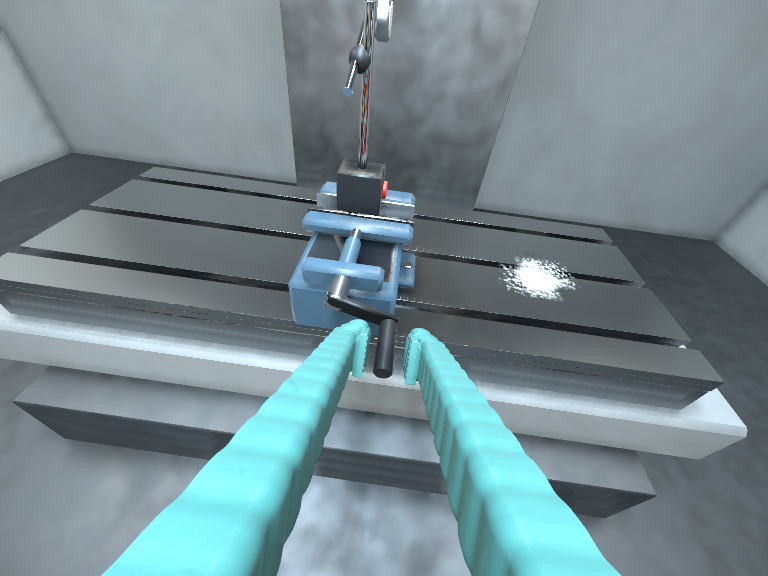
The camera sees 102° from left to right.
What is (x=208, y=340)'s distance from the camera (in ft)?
1.507

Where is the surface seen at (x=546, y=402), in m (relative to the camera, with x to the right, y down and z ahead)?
(0.235, 0.165, 0.453)

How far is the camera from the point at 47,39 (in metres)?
1.150

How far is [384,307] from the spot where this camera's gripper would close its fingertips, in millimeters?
74

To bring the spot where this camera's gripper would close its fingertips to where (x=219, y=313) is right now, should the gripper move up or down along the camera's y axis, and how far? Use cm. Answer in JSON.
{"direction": "up", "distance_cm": 2.5}

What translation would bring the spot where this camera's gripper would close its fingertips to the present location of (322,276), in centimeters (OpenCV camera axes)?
(-6.9, -7.2, 4.2)

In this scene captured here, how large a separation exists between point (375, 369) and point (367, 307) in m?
0.066

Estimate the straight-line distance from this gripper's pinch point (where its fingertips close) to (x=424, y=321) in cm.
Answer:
14.6

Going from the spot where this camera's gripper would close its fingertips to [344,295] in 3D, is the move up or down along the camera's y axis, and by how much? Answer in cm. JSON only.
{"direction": "up", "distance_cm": 5.1}

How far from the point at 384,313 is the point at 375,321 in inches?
0.53

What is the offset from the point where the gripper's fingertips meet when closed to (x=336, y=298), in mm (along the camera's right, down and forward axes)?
(-50, -49, 13)

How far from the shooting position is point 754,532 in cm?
57.4

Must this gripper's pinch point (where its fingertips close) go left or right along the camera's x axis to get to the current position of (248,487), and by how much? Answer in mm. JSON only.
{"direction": "left", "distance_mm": 34}

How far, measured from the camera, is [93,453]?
564mm

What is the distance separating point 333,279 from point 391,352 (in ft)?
0.325

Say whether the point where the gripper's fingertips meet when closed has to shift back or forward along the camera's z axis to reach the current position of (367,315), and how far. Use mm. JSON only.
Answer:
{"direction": "forward", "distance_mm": 25}

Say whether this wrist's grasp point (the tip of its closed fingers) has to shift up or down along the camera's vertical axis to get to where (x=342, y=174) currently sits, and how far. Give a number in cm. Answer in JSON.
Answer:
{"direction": "up", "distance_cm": 20.5}

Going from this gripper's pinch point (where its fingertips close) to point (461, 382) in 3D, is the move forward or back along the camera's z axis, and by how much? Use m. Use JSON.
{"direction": "back", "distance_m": 0.121}

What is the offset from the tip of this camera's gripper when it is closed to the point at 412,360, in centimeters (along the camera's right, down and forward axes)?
(2.1, 0.2, -3.3)

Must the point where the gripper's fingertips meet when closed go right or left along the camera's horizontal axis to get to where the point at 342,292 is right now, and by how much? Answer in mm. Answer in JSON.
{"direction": "left", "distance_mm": 44}
